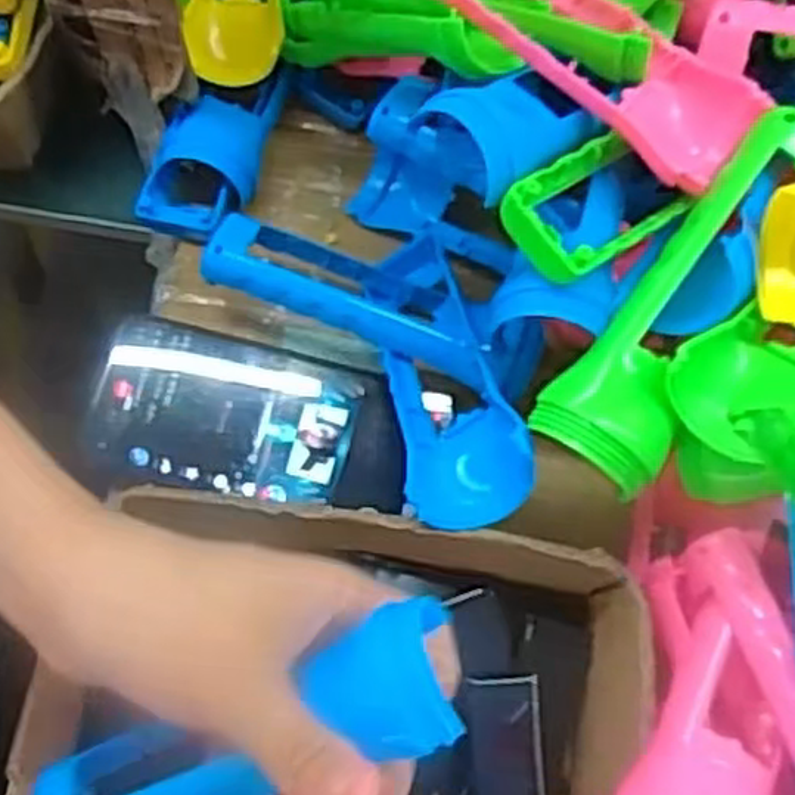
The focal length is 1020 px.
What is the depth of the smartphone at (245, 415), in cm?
46.2
